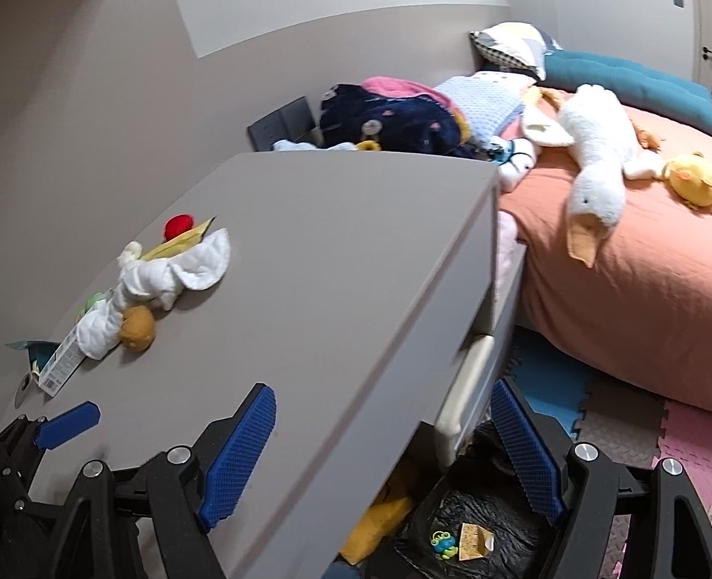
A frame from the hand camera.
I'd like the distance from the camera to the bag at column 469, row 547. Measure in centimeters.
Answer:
Approximately 58.4cm
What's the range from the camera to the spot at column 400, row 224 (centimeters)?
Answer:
Approximately 29.1cm
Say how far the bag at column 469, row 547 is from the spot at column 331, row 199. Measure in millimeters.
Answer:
Approximately 802mm
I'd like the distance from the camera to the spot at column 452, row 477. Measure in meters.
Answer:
Approximately 0.648m
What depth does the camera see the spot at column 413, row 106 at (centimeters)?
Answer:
Approximately 55.5cm
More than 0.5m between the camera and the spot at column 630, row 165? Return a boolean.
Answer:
True
